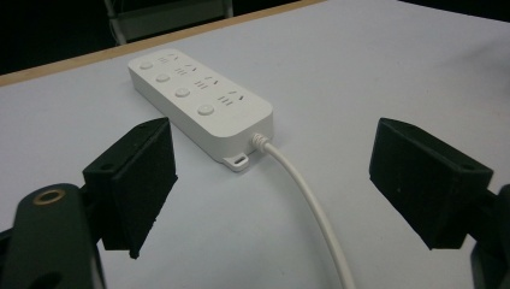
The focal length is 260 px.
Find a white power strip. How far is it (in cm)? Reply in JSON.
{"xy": [199, 105], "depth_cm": 24.9}
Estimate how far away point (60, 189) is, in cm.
6.9
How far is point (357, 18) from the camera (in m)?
0.509
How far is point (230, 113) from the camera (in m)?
0.238
